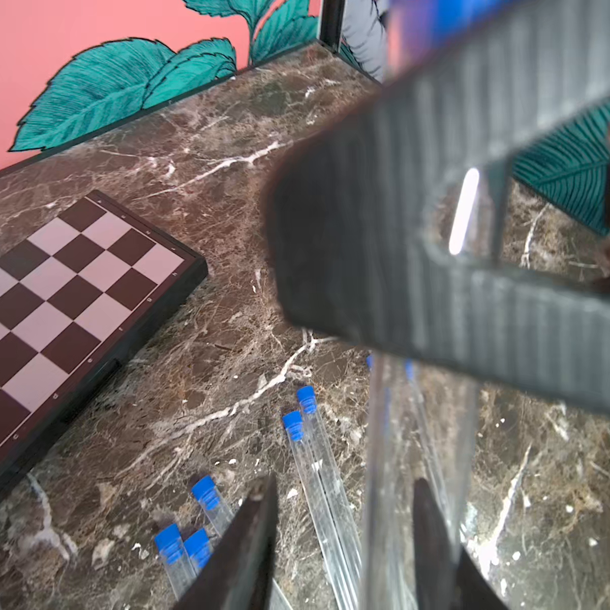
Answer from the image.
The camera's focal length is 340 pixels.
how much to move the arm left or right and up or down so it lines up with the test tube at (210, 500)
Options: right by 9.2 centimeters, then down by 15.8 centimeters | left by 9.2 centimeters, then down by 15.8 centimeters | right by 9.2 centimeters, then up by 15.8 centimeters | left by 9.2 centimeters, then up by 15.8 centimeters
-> left by 9.2 centimeters, then down by 15.8 centimeters
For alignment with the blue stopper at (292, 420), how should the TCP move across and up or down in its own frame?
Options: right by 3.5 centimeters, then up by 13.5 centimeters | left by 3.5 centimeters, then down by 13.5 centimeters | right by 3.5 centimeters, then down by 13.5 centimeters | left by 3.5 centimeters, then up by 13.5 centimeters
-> left by 3.5 centimeters, then down by 13.5 centimeters
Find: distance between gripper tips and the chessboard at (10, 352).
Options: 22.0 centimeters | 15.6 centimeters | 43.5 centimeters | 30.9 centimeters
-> 30.9 centimeters
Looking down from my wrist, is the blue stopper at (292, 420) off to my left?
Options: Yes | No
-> Yes
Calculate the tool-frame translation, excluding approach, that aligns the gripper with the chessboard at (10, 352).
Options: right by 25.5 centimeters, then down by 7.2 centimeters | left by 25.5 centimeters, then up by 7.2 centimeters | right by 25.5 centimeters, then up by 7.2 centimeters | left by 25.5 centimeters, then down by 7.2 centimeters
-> left by 25.5 centimeters, then down by 7.2 centimeters
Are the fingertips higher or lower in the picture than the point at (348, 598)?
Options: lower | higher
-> higher
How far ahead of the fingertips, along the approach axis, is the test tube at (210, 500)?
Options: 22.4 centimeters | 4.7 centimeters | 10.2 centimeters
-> 10.2 centimeters
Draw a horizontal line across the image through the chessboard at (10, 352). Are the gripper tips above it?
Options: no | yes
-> no
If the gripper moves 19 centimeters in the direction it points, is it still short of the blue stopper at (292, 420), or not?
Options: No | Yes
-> No
